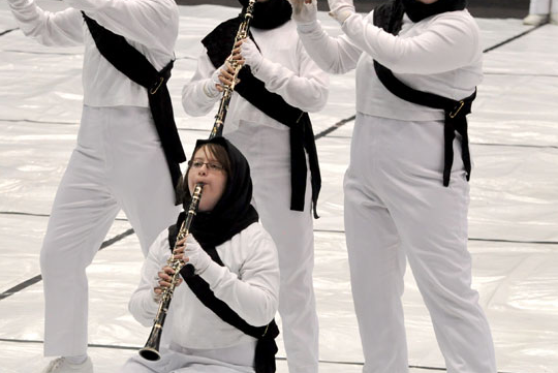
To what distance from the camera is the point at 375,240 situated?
898cm

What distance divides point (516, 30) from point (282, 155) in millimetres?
15000

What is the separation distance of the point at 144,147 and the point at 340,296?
239 centimetres

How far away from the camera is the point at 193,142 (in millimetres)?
17029

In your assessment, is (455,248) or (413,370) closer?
(455,248)

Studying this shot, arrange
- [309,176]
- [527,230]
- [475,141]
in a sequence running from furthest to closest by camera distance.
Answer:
[475,141], [527,230], [309,176]

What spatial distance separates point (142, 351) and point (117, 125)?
5.88 ft

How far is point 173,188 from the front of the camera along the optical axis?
9780mm

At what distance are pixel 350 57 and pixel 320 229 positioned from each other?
444cm

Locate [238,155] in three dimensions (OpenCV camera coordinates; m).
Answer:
(-0.12, -0.09, 8.66)

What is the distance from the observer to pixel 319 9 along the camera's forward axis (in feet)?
87.0

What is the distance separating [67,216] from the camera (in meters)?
9.74

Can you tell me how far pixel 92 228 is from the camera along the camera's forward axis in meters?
9.83

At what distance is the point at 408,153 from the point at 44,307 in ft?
7.21

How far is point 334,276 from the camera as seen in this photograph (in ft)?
40.9

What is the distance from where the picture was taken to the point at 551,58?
22.1 metres

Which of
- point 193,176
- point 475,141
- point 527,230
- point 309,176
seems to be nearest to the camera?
point 193,176

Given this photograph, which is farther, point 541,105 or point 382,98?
point 541,105

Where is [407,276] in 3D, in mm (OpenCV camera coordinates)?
(527, 368, 12464)

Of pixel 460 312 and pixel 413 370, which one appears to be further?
pixel 413 370

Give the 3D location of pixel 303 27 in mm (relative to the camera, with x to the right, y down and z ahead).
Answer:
(73, -478, 9148)

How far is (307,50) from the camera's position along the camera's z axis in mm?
9297

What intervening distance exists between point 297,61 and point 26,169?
6.50 meters
